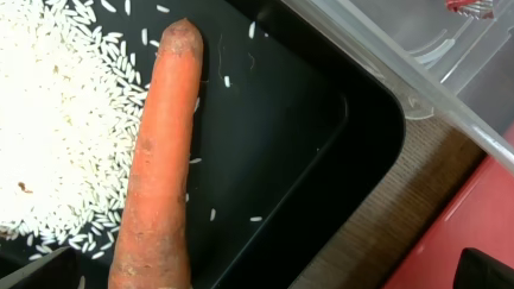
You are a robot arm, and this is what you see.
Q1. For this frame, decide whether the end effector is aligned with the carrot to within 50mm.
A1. no

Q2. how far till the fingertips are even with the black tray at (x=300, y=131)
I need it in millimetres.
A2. 107mm

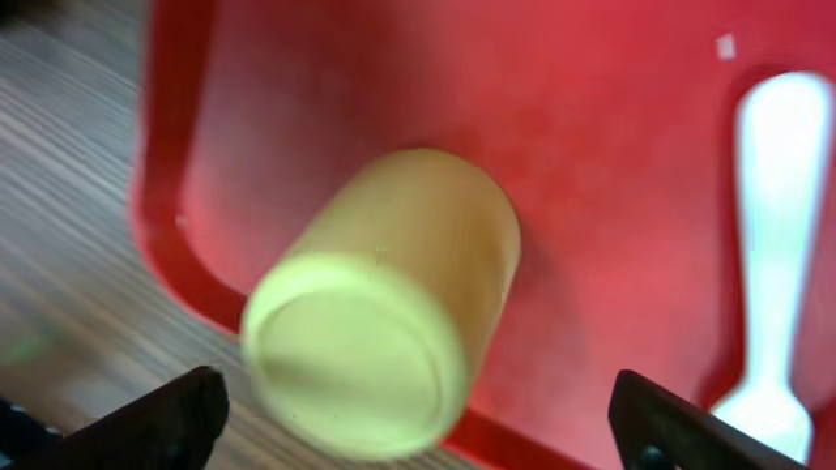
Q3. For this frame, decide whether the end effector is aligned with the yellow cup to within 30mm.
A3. yes

